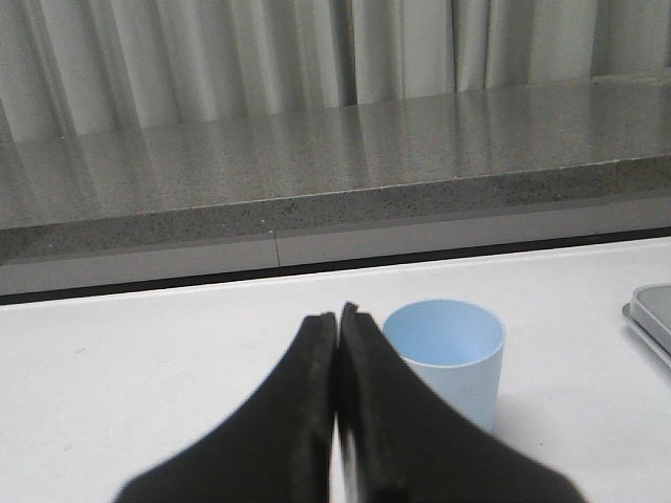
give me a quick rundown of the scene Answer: A light blue cup stands on a white surface, partly behind the dark gripper fingers. A grey object with rounded corners is cut off at the right edge. Behind the table there's a speckled grey-brown counter or ledge with pale vertical panels above it.
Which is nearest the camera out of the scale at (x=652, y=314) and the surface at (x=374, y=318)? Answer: the scale at (x=652, y=314)
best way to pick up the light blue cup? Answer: Grip the sides gently, keep it upright
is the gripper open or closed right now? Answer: It looks closed, with the dark fingertips meeting or nearly meeting.
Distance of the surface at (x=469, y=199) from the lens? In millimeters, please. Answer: 559 millimetres
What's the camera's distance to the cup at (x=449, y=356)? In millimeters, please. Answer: 363 millimetres
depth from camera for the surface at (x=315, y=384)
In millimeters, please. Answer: 88 millimetres
